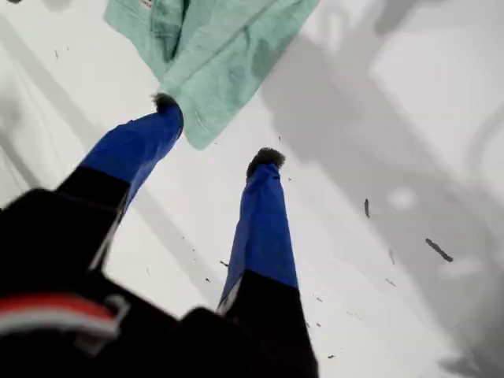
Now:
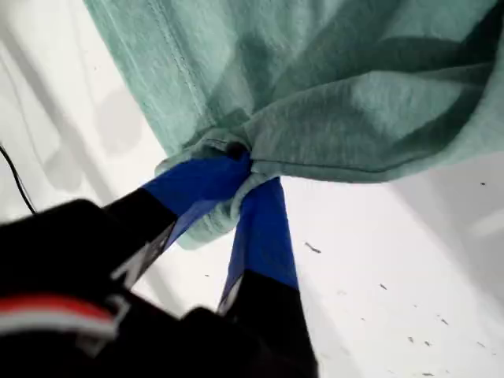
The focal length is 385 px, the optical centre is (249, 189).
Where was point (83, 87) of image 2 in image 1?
[55, 169]
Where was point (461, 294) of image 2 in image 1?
[307, 251]
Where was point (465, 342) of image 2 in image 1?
[329, 295]
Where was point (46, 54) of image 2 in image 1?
[30, 151]
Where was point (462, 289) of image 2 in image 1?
[306, 246]
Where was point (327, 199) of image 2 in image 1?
[211, 203]
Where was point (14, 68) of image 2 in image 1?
[11, 169]
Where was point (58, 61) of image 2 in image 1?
[37, 154]
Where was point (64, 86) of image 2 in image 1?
[43, 172]
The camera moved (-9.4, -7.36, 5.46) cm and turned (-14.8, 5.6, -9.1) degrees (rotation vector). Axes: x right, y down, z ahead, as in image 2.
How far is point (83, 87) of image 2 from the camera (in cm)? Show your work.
In image 1: (55, 169)
Lens distortion: small
Corrected for the turn = (55, 169) rotated by (14.8, -5.6, 9.1) degrees = (6, 23)
Shift in x = 6 − 83 = -77 px
Pixels from centre = 6 − 249 = -243 px
Depth = (focal length × move right − pixels from centre × move ahead) ÷ shift = (385 × (-9.4) − (-243) × 5.46) ÷ (-77) = (-3619 − (-1326.78)) ÷ (-77) = -2292.22 ÷ (-77) = 29.8 cm
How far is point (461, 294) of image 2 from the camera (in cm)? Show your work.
In image 1: (307, 251)
Lens distortion: small
Corrected for the turn = (307, 251) rotated by (14.8, -5.6, 9.1) degrees = (266, 156)
Shift in x = 266 − 461 = -195 px
Pixels from centre = 266 − 249 = 17 px
Depth = (focal length × move right − pixels from centre × move ahead) ÷ shift = (385 × (-9.4) − 17 × 5.46) ÷ (-195) = (-3619 − 92.82) ÷ (-195) = -3711.82 ÷ (-195) = 19.0 cm
